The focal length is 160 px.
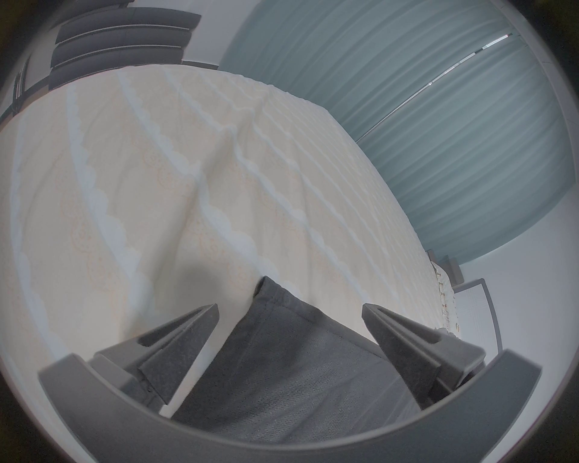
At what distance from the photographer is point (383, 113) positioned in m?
0.88

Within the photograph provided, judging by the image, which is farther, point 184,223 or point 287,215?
point 287,215

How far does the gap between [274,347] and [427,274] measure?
97.3 centimetres

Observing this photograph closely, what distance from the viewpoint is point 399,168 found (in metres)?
1.05

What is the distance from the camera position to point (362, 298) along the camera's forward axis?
0.19 metres

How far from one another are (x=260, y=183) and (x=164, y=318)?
143 millimetres

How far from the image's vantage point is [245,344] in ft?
0.27

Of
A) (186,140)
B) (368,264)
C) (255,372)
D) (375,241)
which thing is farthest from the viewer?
(375,241)

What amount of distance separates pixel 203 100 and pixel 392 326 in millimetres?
311

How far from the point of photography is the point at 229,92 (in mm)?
218

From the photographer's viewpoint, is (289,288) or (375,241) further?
(375,241)

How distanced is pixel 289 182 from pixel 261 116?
0.16 m

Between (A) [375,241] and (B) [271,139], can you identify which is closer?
(B) [271,139]

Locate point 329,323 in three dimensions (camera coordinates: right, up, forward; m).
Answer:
(0.037, -0.084, 0.128)

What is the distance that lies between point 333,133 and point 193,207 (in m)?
0.60

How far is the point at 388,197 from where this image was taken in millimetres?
665

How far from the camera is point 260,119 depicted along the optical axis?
0.23 m

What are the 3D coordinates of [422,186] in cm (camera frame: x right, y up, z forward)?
(111.6, 37.8, 103.0)

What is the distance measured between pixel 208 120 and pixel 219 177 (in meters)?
0.10

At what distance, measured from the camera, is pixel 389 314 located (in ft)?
0.24

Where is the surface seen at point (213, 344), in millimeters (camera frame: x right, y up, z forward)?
(-45, -68, 76)

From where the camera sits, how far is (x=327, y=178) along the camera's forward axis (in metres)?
0.27

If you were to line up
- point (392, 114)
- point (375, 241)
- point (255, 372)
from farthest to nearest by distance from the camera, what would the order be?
point (392, 114) → point (375, 241) → point (255, 372)
